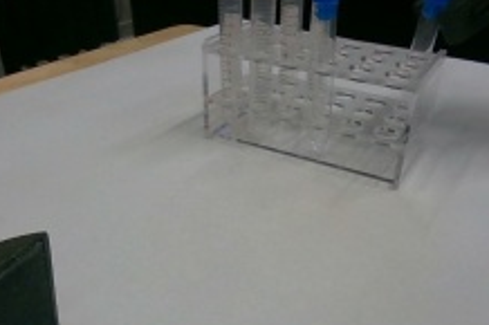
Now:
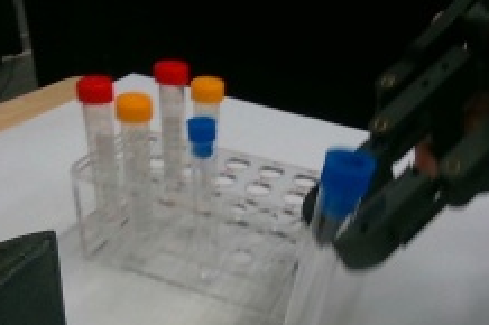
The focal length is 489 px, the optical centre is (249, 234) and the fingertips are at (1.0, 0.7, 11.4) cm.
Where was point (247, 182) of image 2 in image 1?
[362, 57]
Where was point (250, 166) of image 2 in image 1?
[362, 50]
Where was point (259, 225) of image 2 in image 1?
[374, 82]
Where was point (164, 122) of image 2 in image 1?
out of view
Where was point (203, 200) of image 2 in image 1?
[321, 62]
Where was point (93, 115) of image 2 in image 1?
out of view
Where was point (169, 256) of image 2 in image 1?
[285, 126]
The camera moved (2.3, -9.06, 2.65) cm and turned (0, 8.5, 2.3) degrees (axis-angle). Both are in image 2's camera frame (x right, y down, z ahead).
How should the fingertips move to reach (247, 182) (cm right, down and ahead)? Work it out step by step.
Match in image 1: (362, 57)
Lens distortion: small
With the camera's turn undone = (362, 57) rotated by (0, -8.5, -2.3) degrees = (281, 58)
Parallax in y = 58 - 182 = -124 px
Pixels from centre = 58 - 234 = -176 px
Depth = (focal length · move down - pixels from centre · move ahead) / parallax = (489 · (-9.06) - (-176) · 2.65) / (-124) = (-4430.34 - (-466.4)) / (-124) = -3963.94 / (-124) = 32.0 cm
Right of the camera = (x - centre x) · depth / focal length = (247 - 249) · 32.0 / 489 = -0.1 cm
Down from the camera = (y - centre y) · depth / focal length = (182 - 234) · 32.0 / 489 = -3.4 cm
From the fingertips = (right, down, depth) - fingertips = (-0.1, -3.4, 32.0) - (1.0, 0.7, 11.4) = (-1.1, -4.1, 20.6) cm
Between the fingers? no
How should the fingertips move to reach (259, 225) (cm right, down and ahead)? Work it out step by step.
Match in image 1: (374, 82)
Lens distortion: small
With the camera's turn undone = (374, 82) rotated by (0, -8.5, -2.3) degrees = (293, 82)
Parallax in y = 82 - 225 = -143 px
Pixels from centre = 82 - 234 = -152 px
Depth = (focal length · move down - pixels from centre · move ahead) / parallax = (489 · (-9.06) - (-152) · 2.65) / (-143) = (-4430.34 - (-402.8)) / (-143) = -4027.54 / (-143) = 28.2 cm
Right of the camera = (x - centre x) · depth / focal length = (259 - 249) · 28.2 / 489 = 0.6 cm
Down from the camera = (y - centre y) · depth / focal length = (225 - 234) · 28.2 / 489 = -0.5 cm
From the fingertips = (right, down, depth) - fingertips = (0.6, -0.5, 28.2) - (1.0, 0.7, 11.4) = (-0.4, -1.2, 16.8) cm
Between the fingers? no
